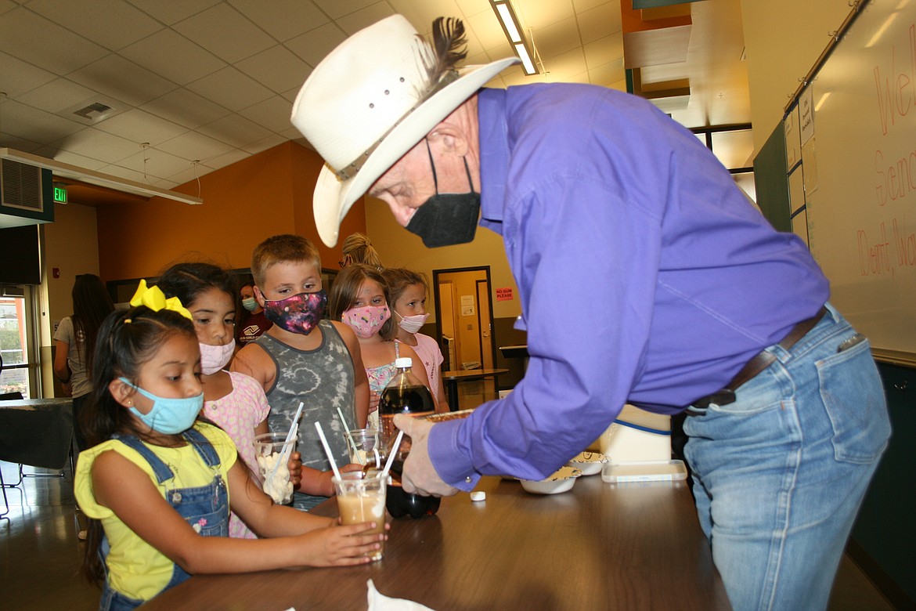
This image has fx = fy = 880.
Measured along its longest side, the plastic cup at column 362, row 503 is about 13 cm.
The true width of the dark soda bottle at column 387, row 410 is 12 cm.
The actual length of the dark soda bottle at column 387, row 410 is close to 31 cm.
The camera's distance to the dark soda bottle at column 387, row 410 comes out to 178 cm.
